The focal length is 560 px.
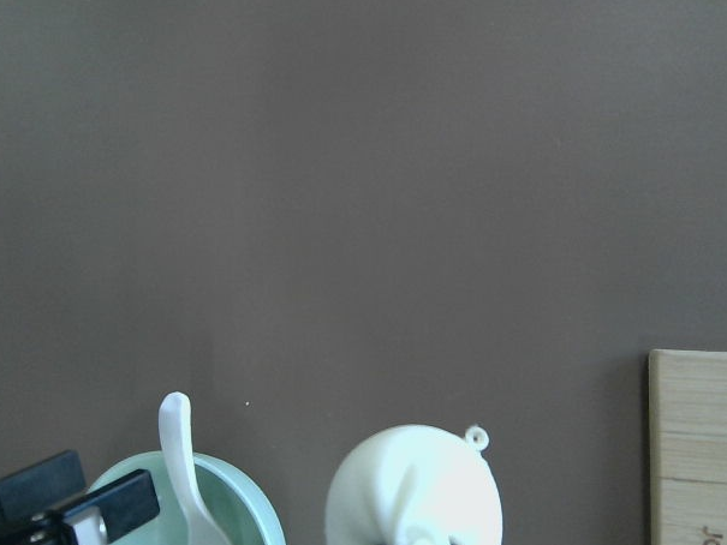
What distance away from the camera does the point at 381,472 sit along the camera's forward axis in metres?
0.160

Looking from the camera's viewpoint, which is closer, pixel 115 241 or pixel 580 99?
pixel 580 99

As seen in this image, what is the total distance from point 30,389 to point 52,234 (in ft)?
0.377

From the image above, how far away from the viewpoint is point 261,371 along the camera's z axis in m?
0.359

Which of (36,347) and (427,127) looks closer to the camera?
(427,127)

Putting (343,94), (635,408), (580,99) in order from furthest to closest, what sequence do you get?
(343,94)
(580,99)
(635,408)

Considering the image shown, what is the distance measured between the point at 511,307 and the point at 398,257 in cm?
7.4

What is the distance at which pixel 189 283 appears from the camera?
0.381 m

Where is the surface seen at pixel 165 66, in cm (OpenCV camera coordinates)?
(-14.5, -15.1, 40.8)

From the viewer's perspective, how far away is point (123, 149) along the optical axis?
0.410 meters

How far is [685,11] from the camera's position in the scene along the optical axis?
0.313m

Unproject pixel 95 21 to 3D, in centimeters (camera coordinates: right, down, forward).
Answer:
(-20.8, -19.5, 43.2)

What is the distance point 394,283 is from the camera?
0.342 meters

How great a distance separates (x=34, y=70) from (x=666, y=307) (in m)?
0.485

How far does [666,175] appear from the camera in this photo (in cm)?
30.6

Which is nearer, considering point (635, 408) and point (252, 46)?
point (635, 408)

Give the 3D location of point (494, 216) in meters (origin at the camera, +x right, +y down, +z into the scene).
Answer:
(0.078, -0.033, 0.330)

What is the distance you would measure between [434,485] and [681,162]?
24.8cm

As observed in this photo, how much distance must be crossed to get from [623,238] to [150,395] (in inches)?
12.41

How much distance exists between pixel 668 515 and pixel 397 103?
27.5 centimetres

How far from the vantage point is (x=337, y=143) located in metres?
0.363

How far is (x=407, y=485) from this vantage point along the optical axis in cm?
15.4

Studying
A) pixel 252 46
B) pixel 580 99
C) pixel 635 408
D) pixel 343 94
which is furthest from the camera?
pixel 252 46
